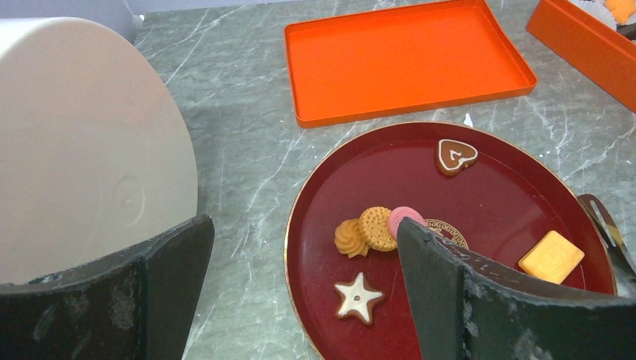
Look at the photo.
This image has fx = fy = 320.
Which side should I shove the plate at 506,202 from, left or right, so it slides out of the frame across the more distant side edge?
A: left
B: right
Answer: B: right
If you kept only the pixel columns with index above width / 2, would the heart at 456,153 still be visible?
A: no
B: yes
Answer: B: yes
The heart should sit in the middle of the final image. Adding canvas is not allowed, only trimming: which side, left or right?
A: right
B: left
Answer: B: left
